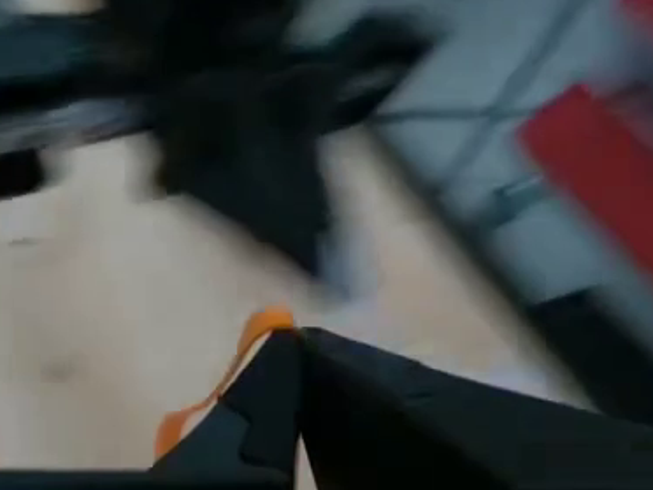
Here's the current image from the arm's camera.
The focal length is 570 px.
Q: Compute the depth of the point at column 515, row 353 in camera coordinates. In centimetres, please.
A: about 43.0 centimetres
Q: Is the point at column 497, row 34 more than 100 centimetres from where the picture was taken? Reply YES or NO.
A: YES
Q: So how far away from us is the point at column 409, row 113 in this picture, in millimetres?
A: about 2183 millimetres
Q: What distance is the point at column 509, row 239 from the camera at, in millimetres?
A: about 1848 millimetres
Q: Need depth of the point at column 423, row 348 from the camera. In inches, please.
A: about 15.7 inches
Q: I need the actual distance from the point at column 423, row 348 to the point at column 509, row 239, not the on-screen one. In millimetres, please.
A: about 1531 millimetres
